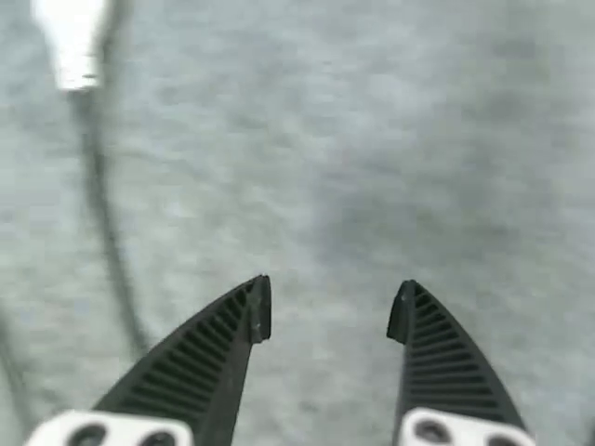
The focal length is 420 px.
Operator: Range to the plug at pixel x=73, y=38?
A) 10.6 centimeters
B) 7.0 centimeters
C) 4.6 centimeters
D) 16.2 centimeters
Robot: D) 16.2 centimeters
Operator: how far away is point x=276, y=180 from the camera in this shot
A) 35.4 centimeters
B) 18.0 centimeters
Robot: B) 18.0 centimeters
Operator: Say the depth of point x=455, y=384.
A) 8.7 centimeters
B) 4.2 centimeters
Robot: A) 8.7 centimeters
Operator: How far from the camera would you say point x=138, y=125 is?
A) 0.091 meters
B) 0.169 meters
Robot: B) 0.169 meters
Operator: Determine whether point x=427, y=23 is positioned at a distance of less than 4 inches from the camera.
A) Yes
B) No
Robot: B) No
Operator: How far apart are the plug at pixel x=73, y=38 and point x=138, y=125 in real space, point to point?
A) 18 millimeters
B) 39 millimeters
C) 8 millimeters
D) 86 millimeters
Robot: B) 39 millimeters
